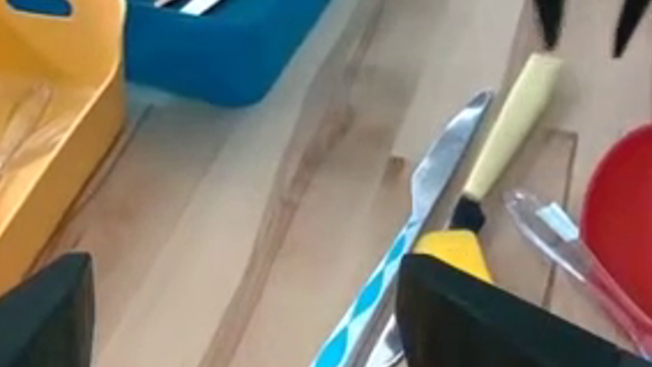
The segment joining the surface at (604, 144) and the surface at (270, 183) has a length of 17.0 centimeters.
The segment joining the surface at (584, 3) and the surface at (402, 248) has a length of 23.0 centimeters.
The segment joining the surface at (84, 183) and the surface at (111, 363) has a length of 10.7 centimeters.
